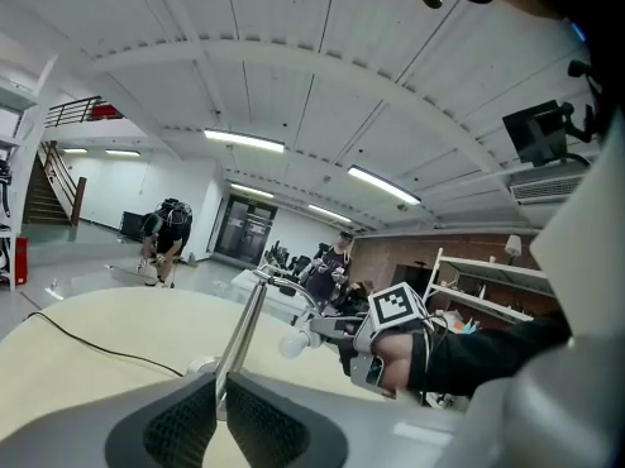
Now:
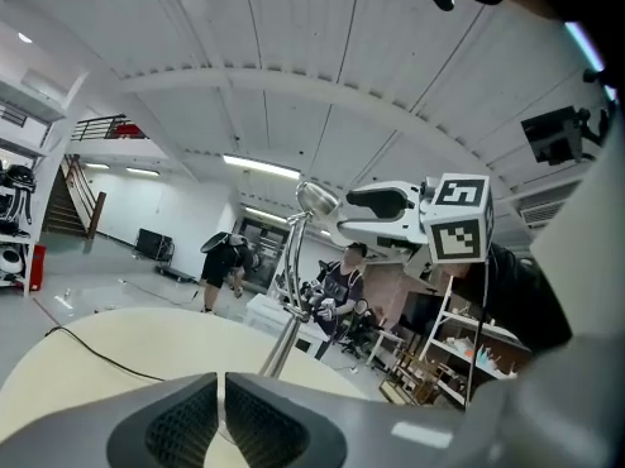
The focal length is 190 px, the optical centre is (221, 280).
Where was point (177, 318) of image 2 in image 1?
[157, 296]
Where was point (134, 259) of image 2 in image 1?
[120, 244]
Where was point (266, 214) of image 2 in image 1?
[252, 190]
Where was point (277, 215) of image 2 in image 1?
[264, 191]
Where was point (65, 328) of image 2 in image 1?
[40, 313]
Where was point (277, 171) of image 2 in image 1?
[261, 144]
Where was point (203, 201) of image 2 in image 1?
[186, 179]
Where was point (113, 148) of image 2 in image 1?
[90, 131]
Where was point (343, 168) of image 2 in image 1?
[329, 140]
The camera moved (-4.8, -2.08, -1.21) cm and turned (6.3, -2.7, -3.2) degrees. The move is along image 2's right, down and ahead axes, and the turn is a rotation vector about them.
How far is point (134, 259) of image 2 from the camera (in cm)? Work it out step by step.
Same point in image 1: (120, 244)
Lens distortion: too large to triangulate
Depth: about 394.3 cm
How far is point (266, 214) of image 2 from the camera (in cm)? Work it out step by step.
Same point in image 1: (252, 190)
Lens distortion: small
Corrected for the turn = (252, 190) rotated by (-6.3, 2.7, 3.2) degrees = (264, 216)
Disparity in x = 264 - 266 = -2 px, too small to triangulate
Depth: about 505.3 cm
